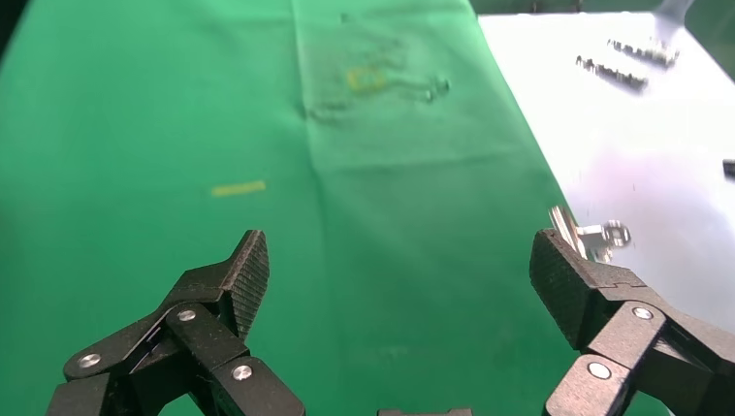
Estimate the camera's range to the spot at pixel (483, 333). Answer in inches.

Looks like 13.4 inches.

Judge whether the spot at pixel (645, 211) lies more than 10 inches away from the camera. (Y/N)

Y

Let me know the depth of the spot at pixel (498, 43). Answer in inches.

Maybe 29.0 inches.

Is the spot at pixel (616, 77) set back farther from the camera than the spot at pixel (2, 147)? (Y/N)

Y

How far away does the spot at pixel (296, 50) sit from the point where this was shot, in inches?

Depth: 21.3 inches.

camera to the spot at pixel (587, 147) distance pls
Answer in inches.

It's about 23.7 inches away.

